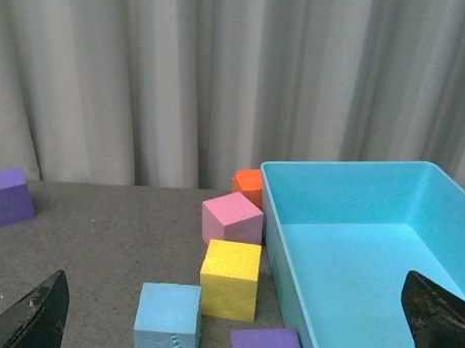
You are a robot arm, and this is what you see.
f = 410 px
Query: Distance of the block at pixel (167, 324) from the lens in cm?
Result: 37.8 centimetres.
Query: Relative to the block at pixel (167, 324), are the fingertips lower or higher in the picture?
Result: Higher.
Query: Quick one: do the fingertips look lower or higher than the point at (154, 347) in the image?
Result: Higher.
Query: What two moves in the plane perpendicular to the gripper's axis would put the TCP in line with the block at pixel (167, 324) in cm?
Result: Left 3.4 centimetres, down 22.7 centimetres.
